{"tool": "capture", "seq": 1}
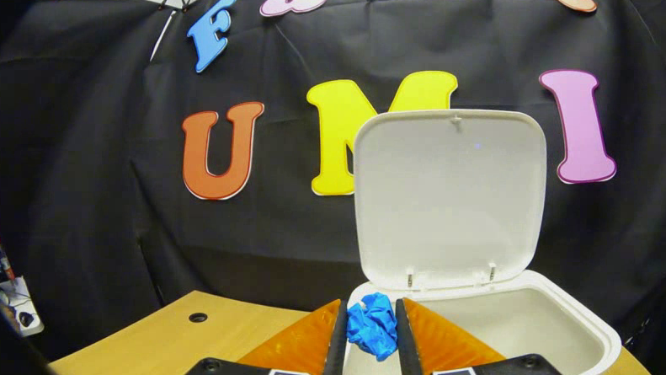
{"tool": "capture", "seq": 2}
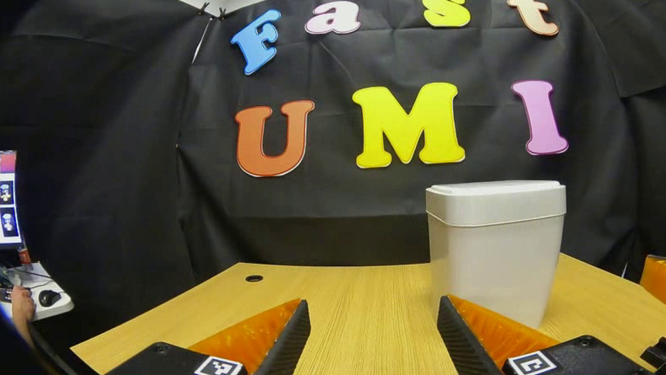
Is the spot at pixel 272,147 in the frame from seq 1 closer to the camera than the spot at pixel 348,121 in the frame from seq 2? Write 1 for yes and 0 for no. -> 1
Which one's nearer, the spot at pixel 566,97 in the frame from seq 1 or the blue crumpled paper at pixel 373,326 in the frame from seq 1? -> the blue crumpled paper at pixel 373,326 in the frame from seq 1
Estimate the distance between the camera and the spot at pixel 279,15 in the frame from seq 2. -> 91.7 cm
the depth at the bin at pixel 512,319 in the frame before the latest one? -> 19.1 cm
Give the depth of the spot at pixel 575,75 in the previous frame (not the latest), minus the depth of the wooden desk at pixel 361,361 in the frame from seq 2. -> 7.8 cm
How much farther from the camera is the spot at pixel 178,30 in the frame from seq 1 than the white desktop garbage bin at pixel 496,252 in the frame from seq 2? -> 46.6 cm
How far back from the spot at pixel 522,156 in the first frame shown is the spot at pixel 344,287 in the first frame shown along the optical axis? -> 37.3 cm
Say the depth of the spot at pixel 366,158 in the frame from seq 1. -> 23.0 cm
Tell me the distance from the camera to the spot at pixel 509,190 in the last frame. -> 27.6 cm
